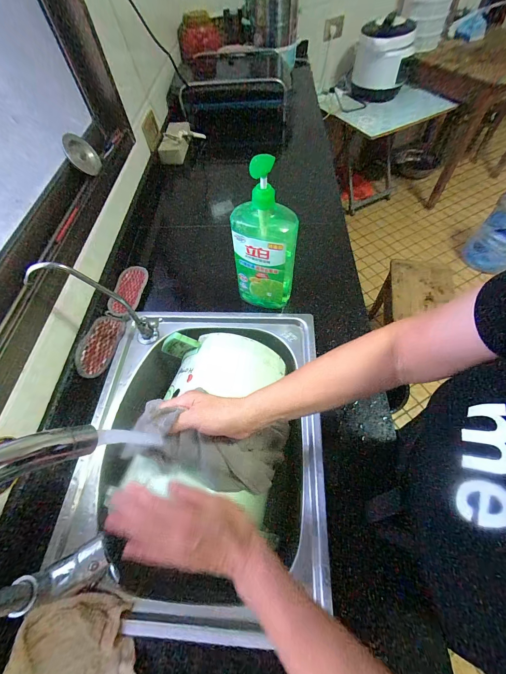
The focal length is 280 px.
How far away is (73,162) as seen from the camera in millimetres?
586

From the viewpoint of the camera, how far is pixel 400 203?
1.81 metres

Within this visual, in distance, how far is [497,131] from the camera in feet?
5.46

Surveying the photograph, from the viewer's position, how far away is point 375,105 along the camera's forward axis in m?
1.37

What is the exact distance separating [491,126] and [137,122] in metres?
2.04

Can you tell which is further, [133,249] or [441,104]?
[441,104]

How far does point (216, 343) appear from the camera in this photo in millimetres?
522

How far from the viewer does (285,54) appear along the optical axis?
41.84 inches

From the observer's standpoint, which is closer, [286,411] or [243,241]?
[286,411]

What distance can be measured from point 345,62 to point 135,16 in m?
1.09

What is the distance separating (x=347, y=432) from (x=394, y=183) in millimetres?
2113

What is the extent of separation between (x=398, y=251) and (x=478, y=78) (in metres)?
0.84

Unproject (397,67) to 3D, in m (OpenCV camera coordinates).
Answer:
(0.636, -1.183, 1.222)

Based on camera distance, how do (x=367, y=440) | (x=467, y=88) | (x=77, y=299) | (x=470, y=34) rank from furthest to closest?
(x=467, y=88) → (x=470, y=34) → (x=77, y=299) → (x=367, y=440)

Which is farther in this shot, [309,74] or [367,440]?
[309,74]

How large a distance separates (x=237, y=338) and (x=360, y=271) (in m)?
1.34

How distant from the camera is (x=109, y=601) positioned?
1.183 ft

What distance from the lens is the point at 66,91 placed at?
0.60 m

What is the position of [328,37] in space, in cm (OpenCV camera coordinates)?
(31.5, -124.7, 116.1)

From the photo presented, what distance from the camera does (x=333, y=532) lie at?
34.5 centimetres

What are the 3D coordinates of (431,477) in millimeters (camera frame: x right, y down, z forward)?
(221, 174, 342)

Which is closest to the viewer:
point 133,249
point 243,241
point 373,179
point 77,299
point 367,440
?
point 367,440

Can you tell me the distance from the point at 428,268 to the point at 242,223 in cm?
91.5
